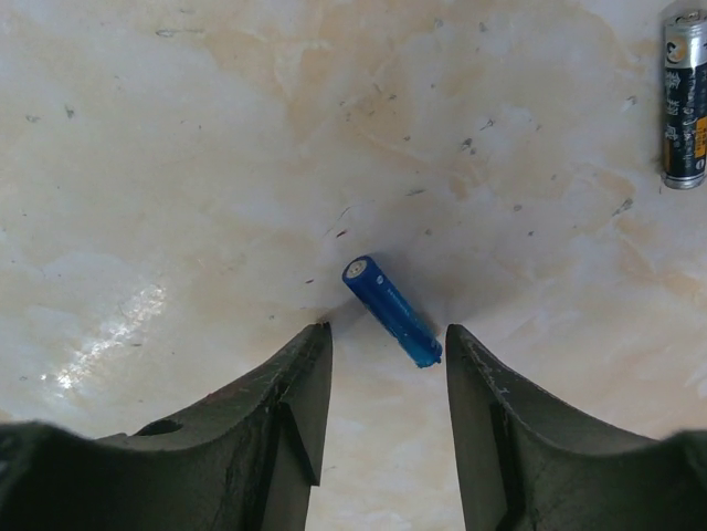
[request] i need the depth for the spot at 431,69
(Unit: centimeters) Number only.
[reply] 10.9
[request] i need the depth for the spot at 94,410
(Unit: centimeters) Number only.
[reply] 17.0
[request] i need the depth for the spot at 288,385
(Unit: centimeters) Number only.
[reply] 9.7
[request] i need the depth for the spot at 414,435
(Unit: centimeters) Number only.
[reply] 18.7
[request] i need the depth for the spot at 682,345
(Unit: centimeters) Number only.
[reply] 16.4
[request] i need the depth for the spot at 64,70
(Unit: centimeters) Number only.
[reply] 10.8
